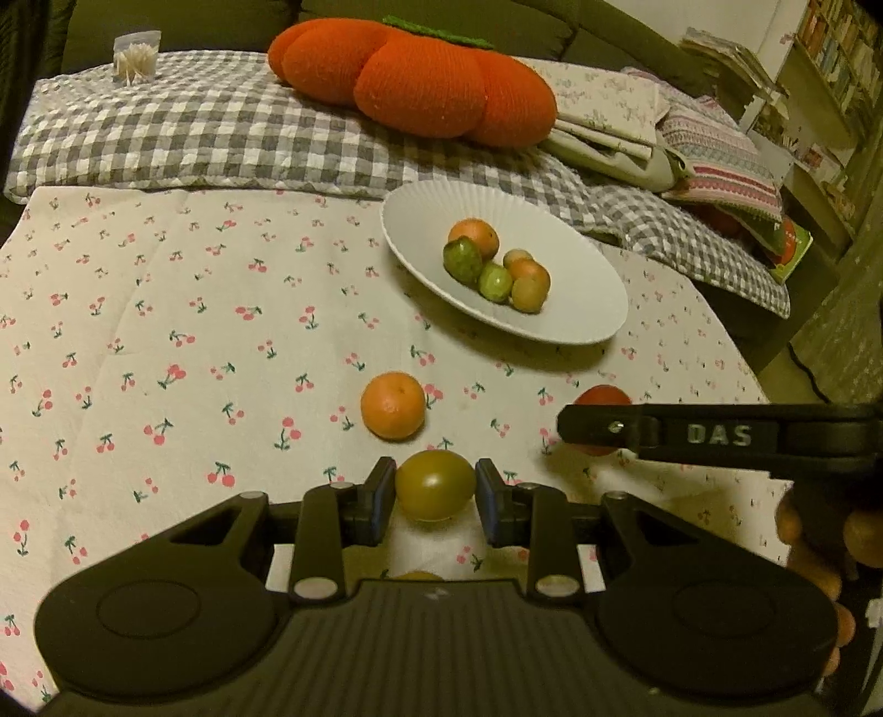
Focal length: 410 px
1. distance camera the yellow-green round fruit
Use millimeters. Use a full sentence.
In this image, the depth of the yellow-green round fruit is roughly 145 millimeters.
2. Across, is the loose orange bigger than 20 millimeters? Return a boolean.
True
3. Depth to the white ribbed plate, please. Use millimeters. Use a full sentence.
The camera is separated from the white ribbed plate by 299 millimeters.
4. Who's farther from the camera here, the grey checked blanket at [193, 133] or the cherry-print cloth? Use a full sentence.
From the camera's viewpoint, the farther of the grey checked blanket and the cherry-print cloth is the grey checked blanket.
5. If you measured straight from the orange pumpkin cushion at [414, 78] to the grey checked blanket with a ruler, what would you get? Use millimeters. Use a full sentence.
From the orange pumpkin cushion to the grey checked blanket it is 214 millimeters.
